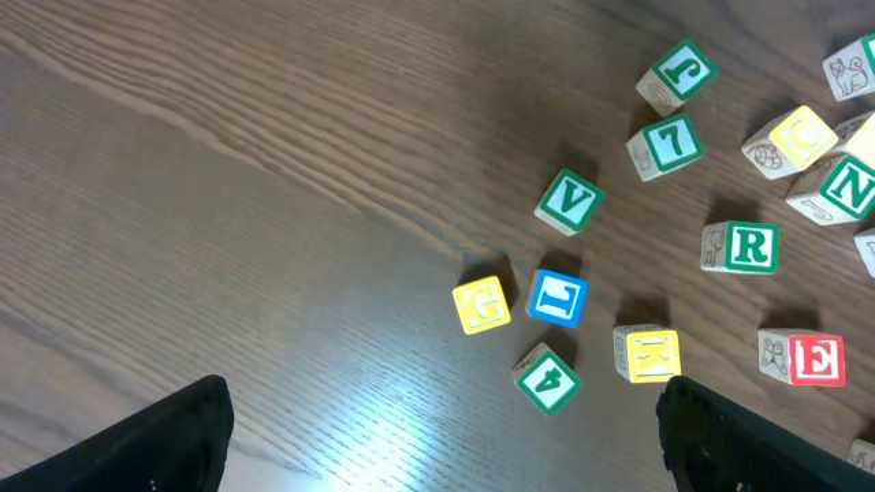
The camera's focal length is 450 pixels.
Q1. Which way along the left-right axis of the frame is the hand from the yellow block at [479, 295]?
A1. left

Q2. As seen in the frame, on which horizontal side of the blue block at [557, 293] are the fingertips?
A2. left

